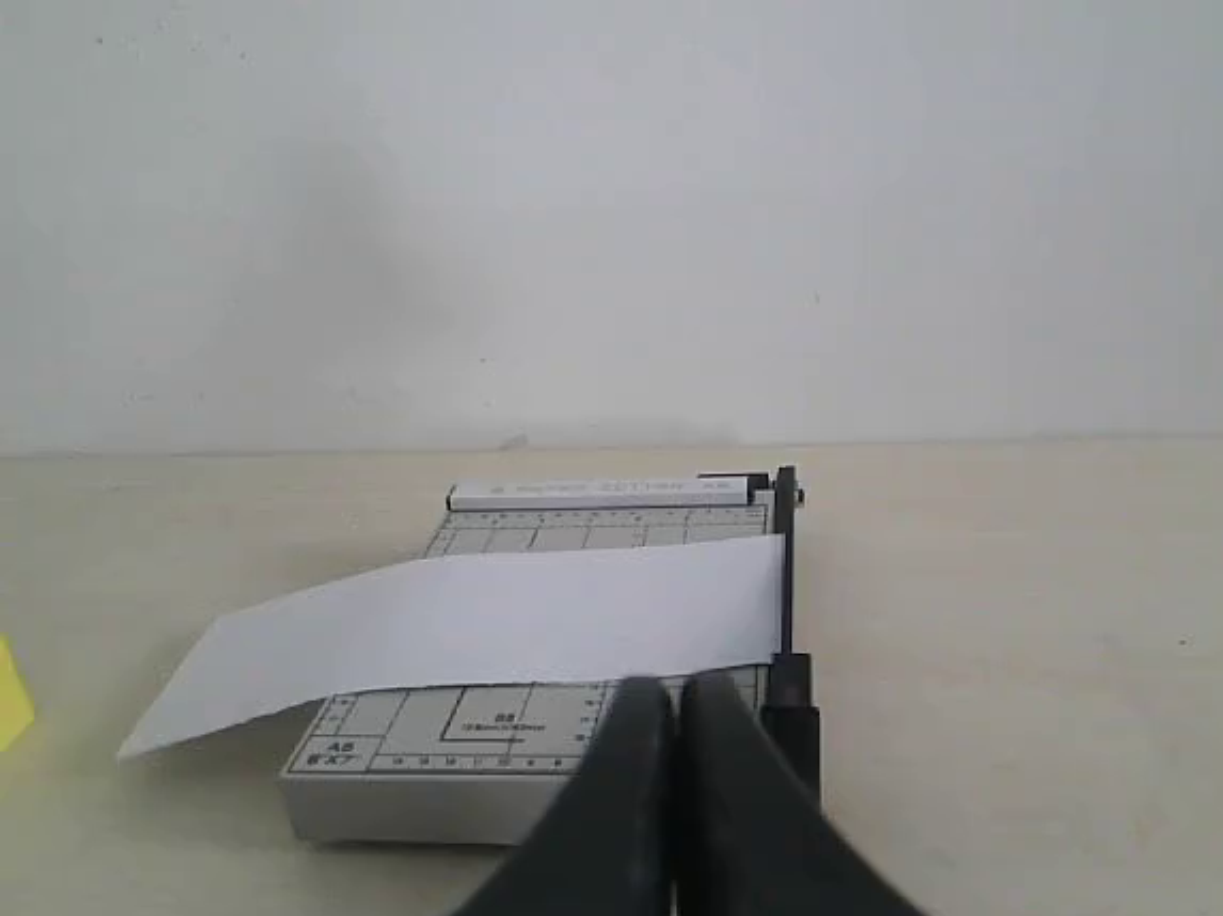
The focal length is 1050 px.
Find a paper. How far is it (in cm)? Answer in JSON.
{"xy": [558, 618], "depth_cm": 46.6}
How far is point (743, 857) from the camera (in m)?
0.08
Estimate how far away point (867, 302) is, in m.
0.65
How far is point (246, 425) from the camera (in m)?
0.75
